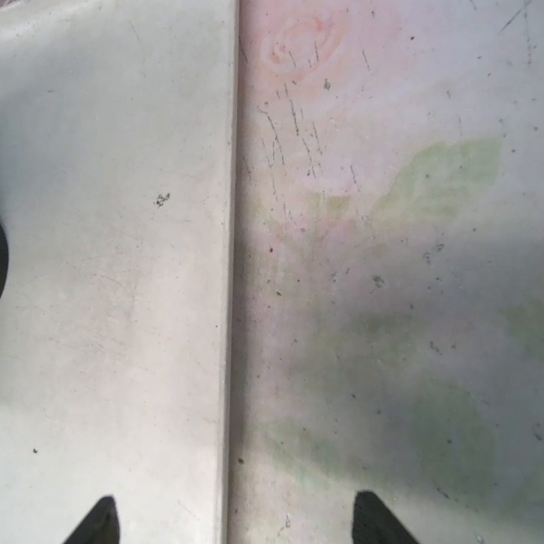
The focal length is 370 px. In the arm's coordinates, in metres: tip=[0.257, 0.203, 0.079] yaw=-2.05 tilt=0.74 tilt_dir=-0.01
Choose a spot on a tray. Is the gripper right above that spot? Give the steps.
Tray: pixel (66, 126)
Where the gripper would land: (288, 457)
Gap right in the image: about -0.126 m
Gap up in the image: about 0.167 m
Image right, in the arm's axes = (cos(yaw), sin(yaw)) = (cos(-2.05), sin(-2.05)) = (-0.461, -0.887)
Image up, in the arm's axes = (-sin(yaw), cos(yaw)) = (0.887, -0.461)
Move = gap right * image right + gap up * image up = -0.126 * (-0.461, -0.887) + 0.167 * (0.887, -0.461) = (0.206, 0.035) m
Target = tip + move = (0.257, 0.203) + (0.206, 0.035) = (0.463, 0.238) m
Distance to move = sqrt(0.206^2 + 0.035^2) = 0.209 m
Lined up (within 0.02 m)? 0.209 >= 0.02, so no
